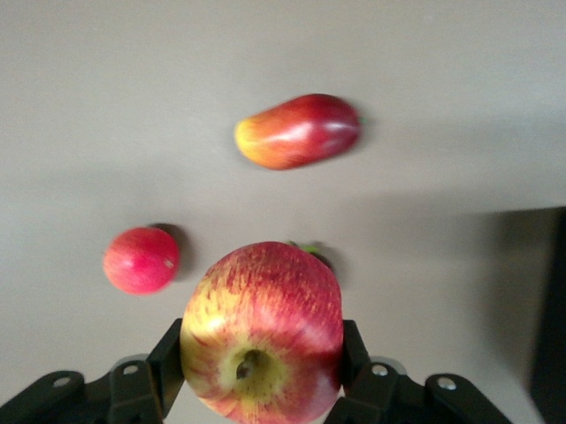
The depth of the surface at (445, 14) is 0.31 m.
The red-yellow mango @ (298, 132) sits 0.31 m from the camera.
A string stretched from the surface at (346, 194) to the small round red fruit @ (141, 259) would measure 0.23 m.
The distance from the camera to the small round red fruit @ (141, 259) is 0.36 m.
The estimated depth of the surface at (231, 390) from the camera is 0.13 m.
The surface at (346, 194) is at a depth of 0.37 m.
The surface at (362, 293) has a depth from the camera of 0.39 m.
